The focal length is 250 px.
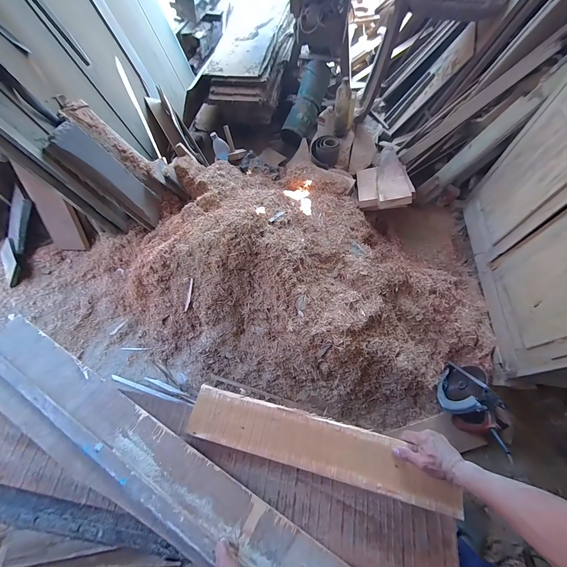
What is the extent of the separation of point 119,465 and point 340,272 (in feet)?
3.195

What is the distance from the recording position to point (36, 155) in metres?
0.889

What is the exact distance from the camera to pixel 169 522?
559 mm

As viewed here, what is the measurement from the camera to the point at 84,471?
62.8 cm

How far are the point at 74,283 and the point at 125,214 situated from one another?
0.537 meters

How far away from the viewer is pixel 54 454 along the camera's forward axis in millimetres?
646

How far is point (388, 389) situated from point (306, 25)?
208.9 centimetres

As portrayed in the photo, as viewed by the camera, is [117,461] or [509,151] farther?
[509,151]

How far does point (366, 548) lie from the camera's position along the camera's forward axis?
562 mm

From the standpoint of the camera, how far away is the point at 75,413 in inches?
26.42

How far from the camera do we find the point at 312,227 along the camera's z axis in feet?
3.938

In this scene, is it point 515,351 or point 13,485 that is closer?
point 13,485

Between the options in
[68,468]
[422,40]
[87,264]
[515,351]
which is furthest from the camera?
[422,40]

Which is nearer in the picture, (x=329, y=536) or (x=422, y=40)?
(x=329, y=536)

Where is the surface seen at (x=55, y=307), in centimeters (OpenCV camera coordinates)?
(-121.3, 13.0, 135.6)

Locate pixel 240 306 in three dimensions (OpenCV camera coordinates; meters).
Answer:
(-0.185, 0.098, 1.089)

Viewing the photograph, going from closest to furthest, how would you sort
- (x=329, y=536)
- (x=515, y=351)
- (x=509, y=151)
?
(x=329, y=536) → (x=515, y=351) → (x=509, y=151)

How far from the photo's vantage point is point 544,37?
3.453 ft

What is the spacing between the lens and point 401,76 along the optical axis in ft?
6.734

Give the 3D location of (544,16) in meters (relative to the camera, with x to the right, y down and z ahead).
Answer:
(1.039, -1.063, 1.015)

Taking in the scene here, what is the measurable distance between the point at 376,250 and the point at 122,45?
1.657 metres

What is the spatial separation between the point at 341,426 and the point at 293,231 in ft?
2.602

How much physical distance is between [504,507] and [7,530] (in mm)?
1824
